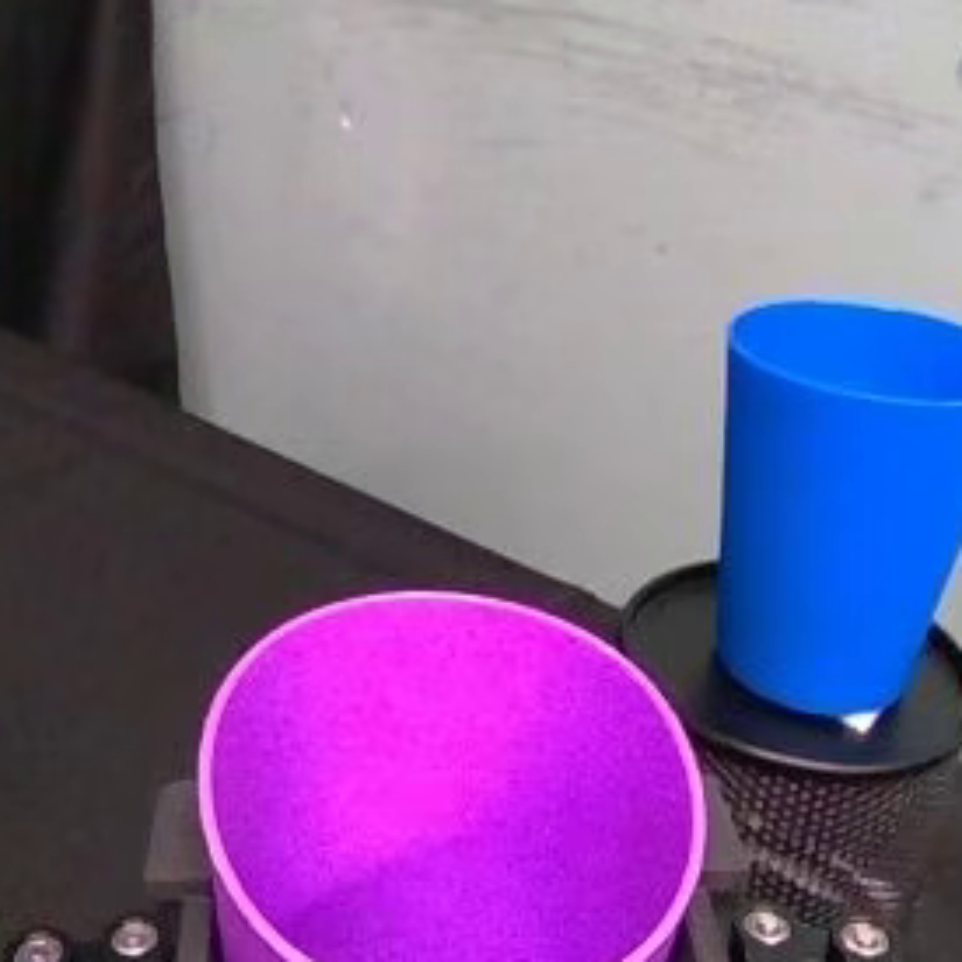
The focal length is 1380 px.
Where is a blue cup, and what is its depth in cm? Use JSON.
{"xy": [872, 414], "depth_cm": 27.7}
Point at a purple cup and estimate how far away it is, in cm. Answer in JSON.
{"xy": [446, 760], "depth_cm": 16.6}
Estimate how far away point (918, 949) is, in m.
0.372
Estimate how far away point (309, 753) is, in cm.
16.3
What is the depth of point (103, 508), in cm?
57.5
